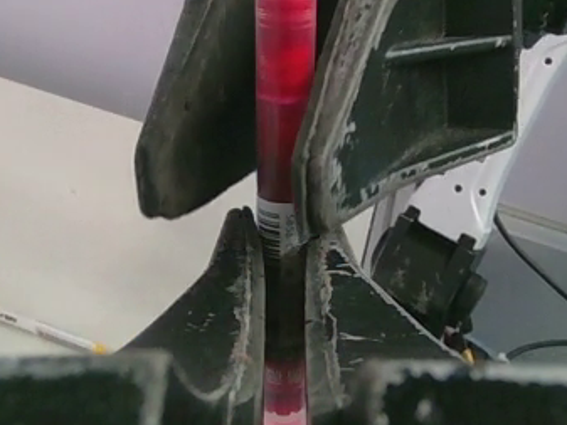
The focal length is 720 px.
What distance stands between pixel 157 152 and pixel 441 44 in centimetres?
6.9

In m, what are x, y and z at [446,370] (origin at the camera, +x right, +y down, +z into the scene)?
(0.008, 0.007, 0.035)

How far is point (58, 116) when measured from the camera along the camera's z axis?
0.87 m

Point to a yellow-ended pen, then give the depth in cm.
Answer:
(22, 323), 59.7 cm

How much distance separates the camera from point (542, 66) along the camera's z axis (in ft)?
1.68

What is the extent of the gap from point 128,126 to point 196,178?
0.78 m

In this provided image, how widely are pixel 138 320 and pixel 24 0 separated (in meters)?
0.50

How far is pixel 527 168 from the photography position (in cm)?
87.0

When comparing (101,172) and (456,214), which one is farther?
(101,172)

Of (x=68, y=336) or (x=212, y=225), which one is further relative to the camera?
(x=212, y=225)

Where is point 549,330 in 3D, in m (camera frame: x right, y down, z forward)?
(0.269, 0.118, 0.737)

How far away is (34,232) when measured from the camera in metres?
0.69

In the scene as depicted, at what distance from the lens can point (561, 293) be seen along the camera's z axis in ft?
2.57

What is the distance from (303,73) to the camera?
11.3cm

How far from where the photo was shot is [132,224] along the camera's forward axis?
2.415 ft

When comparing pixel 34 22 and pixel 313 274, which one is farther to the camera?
pixel 34 22

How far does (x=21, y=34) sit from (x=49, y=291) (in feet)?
1.46

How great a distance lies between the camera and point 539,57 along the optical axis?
1.665 ft
